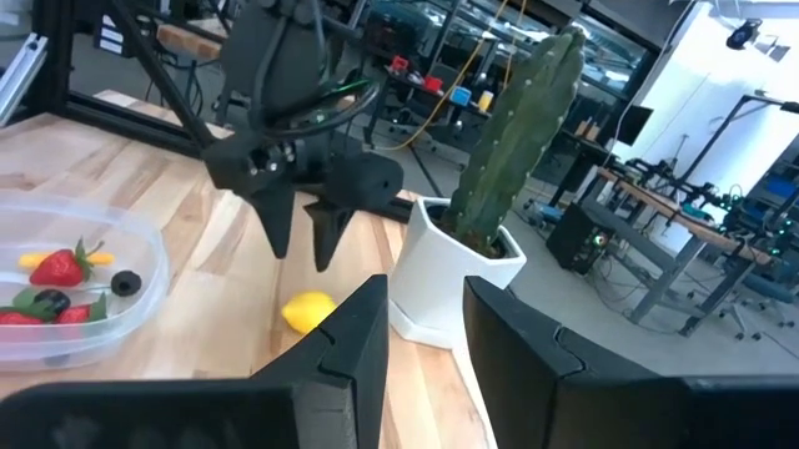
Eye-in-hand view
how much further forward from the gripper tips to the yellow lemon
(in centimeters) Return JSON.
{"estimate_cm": 24.2}
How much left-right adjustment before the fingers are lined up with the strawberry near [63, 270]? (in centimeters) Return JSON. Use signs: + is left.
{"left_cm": 28.0}
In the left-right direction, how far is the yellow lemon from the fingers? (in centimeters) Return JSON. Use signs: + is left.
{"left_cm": 9.6}
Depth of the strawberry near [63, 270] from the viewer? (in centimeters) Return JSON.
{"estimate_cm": 32.4}
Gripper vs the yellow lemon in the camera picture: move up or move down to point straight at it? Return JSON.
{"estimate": "down"}
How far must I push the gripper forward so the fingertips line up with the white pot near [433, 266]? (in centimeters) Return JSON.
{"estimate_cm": 30.1}
